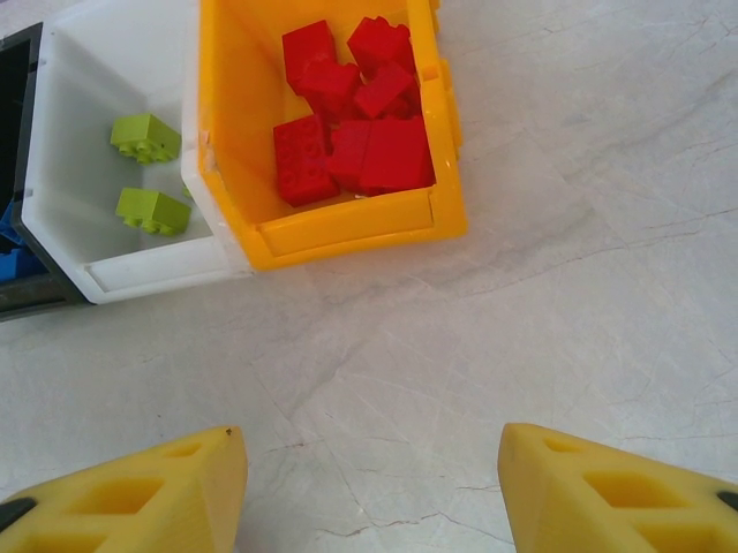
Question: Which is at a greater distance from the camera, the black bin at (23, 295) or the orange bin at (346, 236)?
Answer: The black bin.

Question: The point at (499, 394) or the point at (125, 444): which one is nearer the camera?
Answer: The point at (499, 394).

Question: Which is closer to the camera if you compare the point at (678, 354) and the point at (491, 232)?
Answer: The point at (678, 354).

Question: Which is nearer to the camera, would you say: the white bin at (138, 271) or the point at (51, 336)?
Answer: The white bin at (138, 271).

